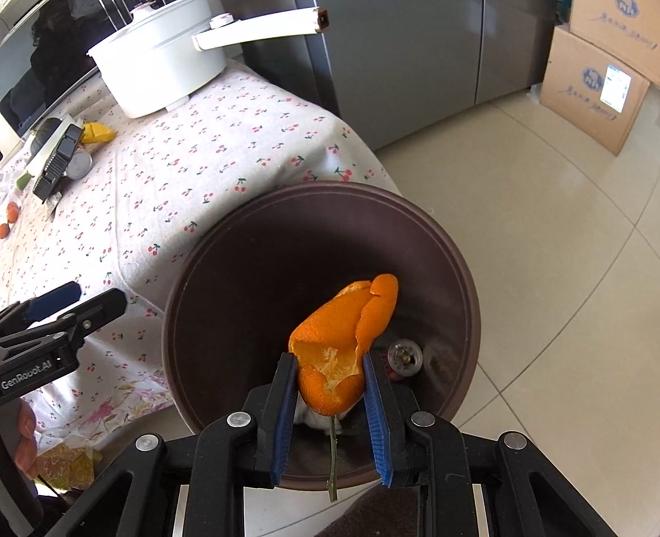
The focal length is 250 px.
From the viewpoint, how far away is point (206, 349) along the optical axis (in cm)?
25.8

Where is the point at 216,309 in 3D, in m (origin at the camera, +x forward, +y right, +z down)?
(0.282, -0.116, 0.034)

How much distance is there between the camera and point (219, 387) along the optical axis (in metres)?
0.253

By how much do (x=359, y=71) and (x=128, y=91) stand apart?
0.417m

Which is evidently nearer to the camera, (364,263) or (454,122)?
(364,263)

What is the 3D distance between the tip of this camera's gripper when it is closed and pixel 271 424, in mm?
57

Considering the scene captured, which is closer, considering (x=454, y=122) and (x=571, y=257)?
(x=571, y=257)

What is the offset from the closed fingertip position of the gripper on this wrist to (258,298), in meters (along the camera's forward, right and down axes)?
(0.206, -0.085, -0.011)

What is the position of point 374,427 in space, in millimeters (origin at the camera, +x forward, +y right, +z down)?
(82, 15, 48)

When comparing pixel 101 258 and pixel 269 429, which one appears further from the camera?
pixel 101 258

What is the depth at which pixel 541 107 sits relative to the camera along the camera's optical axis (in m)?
0.630

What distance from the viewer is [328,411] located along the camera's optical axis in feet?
0.328

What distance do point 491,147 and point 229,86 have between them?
59.0cm

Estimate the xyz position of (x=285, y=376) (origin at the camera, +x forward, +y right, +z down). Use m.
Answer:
(0.098, -0.015, 0.036)

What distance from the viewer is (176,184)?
28.0cm

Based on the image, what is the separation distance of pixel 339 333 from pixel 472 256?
42.5cm

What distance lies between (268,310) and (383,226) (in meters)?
0.180

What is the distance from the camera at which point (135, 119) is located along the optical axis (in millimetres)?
406

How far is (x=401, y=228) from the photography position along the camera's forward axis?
257 millimetres

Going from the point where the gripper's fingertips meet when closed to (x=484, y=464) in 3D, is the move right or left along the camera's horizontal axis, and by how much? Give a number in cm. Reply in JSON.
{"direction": "right", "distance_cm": 4.2}

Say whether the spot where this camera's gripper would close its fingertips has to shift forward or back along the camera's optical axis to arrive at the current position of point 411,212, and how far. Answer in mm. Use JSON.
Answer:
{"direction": "forward", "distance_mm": 106}

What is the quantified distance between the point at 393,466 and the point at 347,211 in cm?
24.7

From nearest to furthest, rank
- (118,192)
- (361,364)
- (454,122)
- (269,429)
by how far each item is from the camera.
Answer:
(269,429) → (361,364) → (118,192) → (454,122)

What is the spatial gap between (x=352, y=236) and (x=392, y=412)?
24.5 cm

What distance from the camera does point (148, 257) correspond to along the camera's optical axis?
0.232 meters

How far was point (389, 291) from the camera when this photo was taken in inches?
4.96

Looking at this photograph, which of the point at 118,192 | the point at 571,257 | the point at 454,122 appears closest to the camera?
the point at 118,192
